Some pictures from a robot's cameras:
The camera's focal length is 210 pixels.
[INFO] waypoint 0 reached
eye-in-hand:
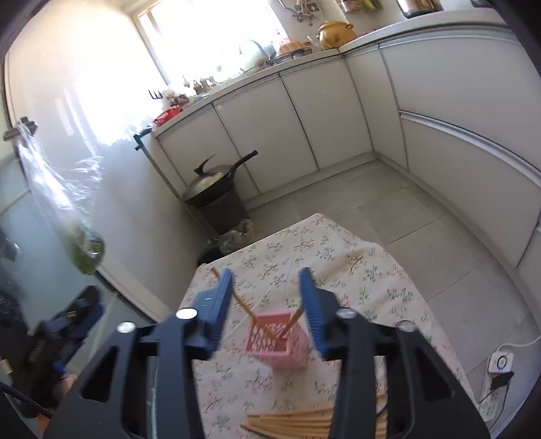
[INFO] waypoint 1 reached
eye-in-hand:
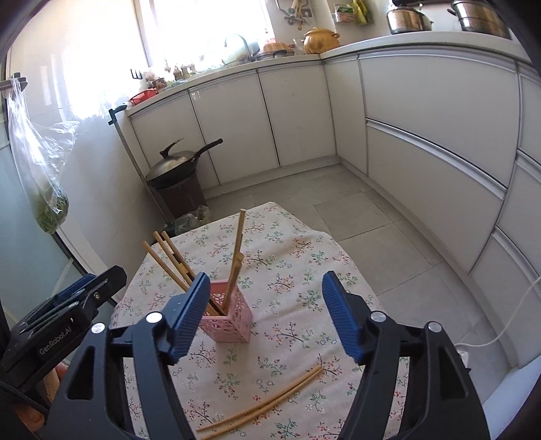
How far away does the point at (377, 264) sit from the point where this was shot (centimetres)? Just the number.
68.4
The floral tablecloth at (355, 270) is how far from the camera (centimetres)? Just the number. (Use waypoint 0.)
41.8
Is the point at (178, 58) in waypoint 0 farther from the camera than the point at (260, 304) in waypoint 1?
Yes.
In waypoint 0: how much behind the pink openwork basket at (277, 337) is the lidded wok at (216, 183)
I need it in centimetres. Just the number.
64.3
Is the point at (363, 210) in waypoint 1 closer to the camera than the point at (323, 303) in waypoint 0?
No.
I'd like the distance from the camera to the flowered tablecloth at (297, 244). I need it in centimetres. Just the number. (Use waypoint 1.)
49.3
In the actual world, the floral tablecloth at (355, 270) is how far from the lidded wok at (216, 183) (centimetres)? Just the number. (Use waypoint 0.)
74.6
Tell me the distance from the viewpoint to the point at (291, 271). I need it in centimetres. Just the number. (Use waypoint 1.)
43.9
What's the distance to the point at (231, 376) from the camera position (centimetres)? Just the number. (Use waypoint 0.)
33.2
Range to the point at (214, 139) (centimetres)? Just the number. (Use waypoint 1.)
113.5
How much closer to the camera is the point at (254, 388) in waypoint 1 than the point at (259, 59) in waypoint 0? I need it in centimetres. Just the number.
89.6
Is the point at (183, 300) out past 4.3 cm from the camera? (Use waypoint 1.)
Yes.
